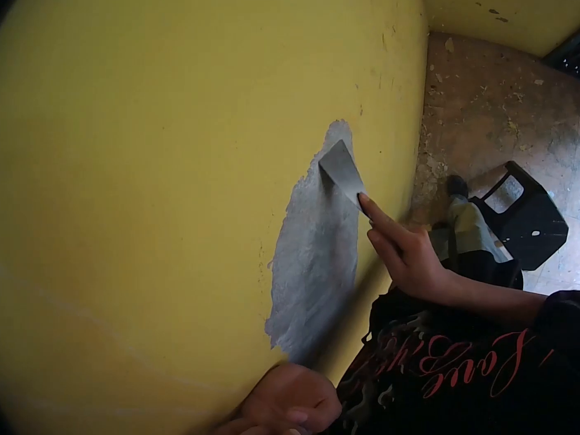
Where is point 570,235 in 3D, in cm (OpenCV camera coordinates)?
(153.9, 10.9, 73.8)

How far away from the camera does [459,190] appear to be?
1093mm

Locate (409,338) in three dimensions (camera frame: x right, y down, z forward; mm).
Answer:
(153, 164, 283)

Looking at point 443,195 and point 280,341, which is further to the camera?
point 443,195

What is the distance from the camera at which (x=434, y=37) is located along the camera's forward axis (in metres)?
0.892

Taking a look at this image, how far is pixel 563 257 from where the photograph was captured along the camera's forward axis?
0.794m

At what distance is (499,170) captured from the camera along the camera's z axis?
3.061 ft

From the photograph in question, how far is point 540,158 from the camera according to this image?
779mm

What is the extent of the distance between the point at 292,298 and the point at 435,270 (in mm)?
175

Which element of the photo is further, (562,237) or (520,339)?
(562,237)

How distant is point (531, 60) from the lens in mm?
621

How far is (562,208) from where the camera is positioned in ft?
2.470

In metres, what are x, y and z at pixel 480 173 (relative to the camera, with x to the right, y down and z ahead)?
(0.965, -0.233, 1.010)

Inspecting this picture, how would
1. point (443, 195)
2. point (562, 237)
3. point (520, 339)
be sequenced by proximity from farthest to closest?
point (443, 195), point (562, 237), point (520, 339)

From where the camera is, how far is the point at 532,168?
0.824 metres

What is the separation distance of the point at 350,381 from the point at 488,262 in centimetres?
34.1

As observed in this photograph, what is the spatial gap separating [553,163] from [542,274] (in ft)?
2.253

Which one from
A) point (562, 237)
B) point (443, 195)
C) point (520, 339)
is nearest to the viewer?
point (520, 339)

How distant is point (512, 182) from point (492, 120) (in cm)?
34.3

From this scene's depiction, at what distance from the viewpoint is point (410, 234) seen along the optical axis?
26.7 centimetres

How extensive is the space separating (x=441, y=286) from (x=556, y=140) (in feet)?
4.310

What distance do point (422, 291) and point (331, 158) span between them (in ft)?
0.637

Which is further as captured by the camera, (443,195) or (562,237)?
(443,195)
